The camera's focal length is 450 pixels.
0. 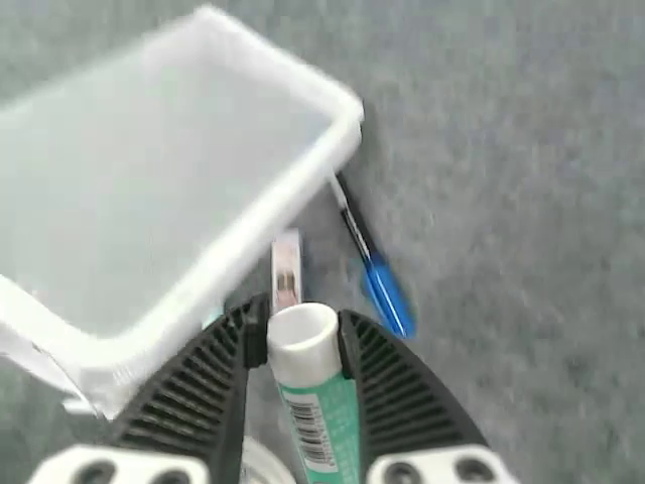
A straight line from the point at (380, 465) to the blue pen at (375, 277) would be 17.9 cm long.
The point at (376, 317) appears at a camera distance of 26.0 cm.
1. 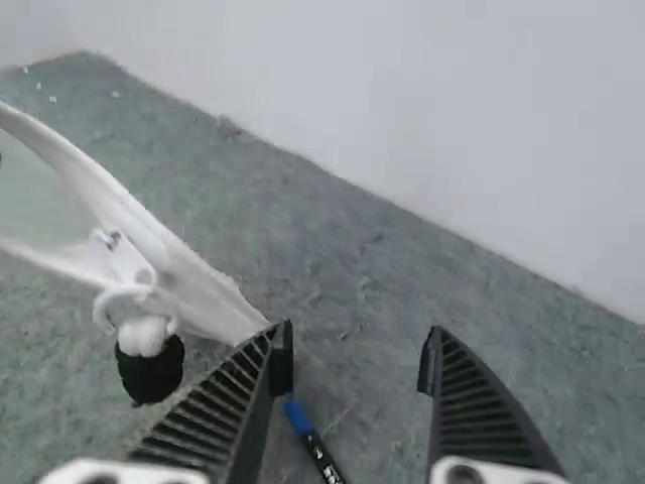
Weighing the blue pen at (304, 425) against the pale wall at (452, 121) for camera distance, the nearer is the blue pen.
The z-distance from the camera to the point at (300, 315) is 35.1 cm.
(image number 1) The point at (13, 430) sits 25.9 cm from the camera.
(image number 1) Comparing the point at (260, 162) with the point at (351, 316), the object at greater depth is the point at (260, 162).
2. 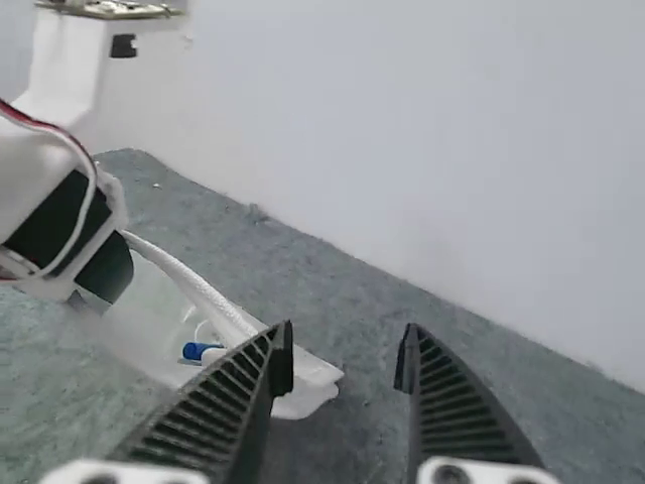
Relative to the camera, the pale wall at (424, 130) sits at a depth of 42.7 cm.
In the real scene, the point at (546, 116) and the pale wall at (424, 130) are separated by 10.5 cm, point to point.
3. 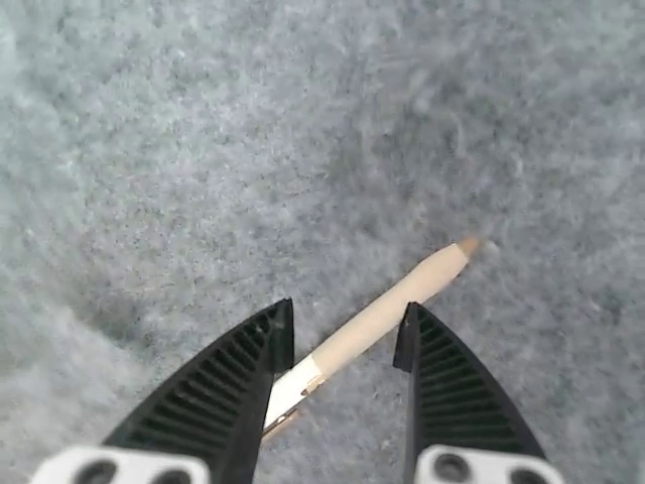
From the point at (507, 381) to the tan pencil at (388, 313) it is 4.8 cm.
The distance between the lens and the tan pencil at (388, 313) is 15.6 cm.
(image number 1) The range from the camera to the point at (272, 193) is 45.3 cm.
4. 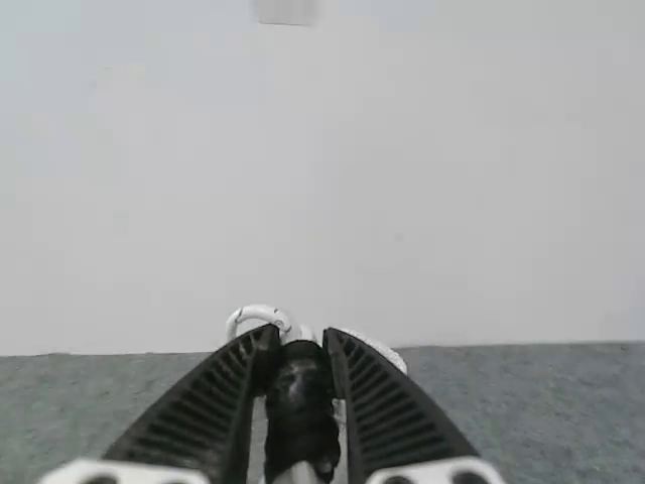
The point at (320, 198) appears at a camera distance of 45.4 cm.
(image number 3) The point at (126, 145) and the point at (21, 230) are 5.6 cm apart.
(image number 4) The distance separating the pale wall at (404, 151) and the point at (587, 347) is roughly 28.4 cm.
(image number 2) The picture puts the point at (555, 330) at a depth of 43.5 cm.
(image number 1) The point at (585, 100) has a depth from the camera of 33.4 cm.
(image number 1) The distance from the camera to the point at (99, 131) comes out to 48.9 cm.
